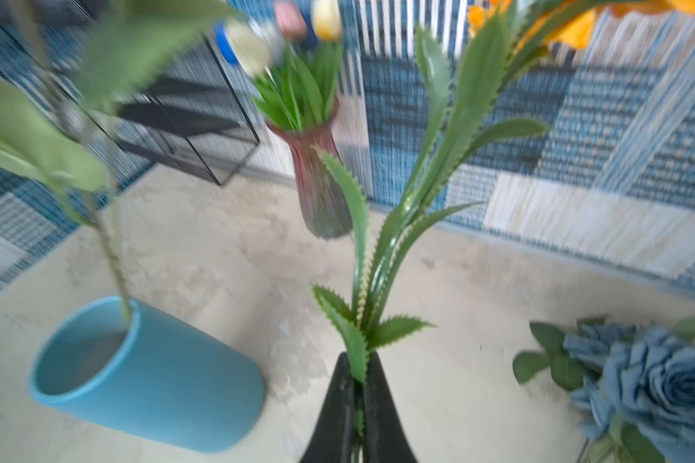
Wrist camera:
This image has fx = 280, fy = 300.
Question: Which direction, left or right, would you tug the blue vase to get it nearer the middle of the image?
Answer: right

Question: Suppose the deep-blue rose near <675, 389> gets flicked horizontally so it leaves the picture as soon as possible. Does it go right or left?
Answer: right

Question: To crop this photo so the blue vase is cut out but the deep-blue rose near <675, 389> stays in, which side should be trimmed: left or right?
Answer: left

